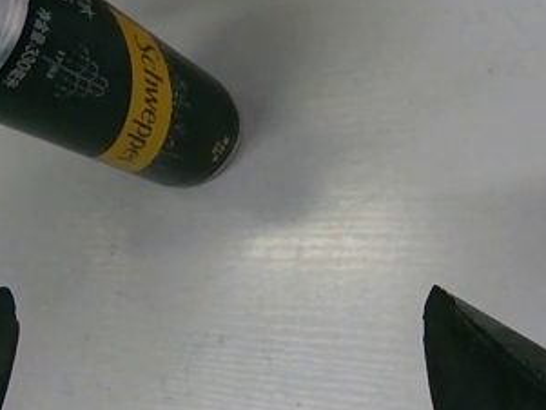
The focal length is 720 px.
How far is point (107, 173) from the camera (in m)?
0.359
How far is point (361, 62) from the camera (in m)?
0.311
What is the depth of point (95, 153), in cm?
27.2
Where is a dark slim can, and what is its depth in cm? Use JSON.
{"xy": [2, 39], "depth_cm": 20.6}
